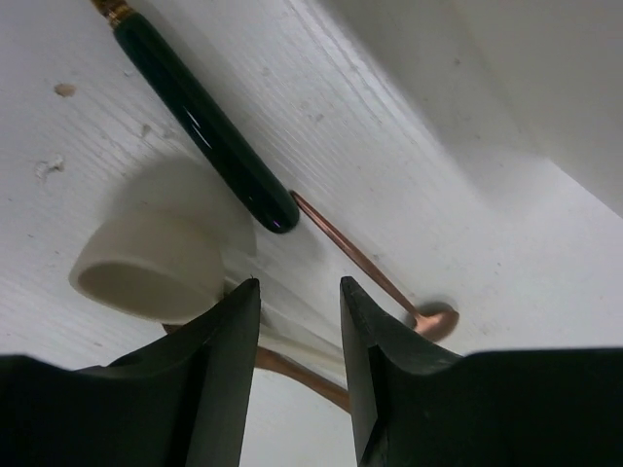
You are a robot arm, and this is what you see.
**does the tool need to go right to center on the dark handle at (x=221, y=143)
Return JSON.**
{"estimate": false}

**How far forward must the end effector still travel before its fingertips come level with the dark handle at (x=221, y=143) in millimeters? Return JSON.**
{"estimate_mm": 20}

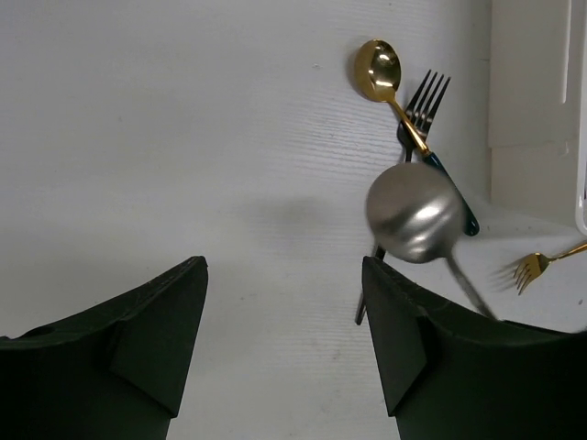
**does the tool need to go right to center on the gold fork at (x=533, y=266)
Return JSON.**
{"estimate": true}

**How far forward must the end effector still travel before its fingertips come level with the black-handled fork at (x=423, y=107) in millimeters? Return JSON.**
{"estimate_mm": 184}

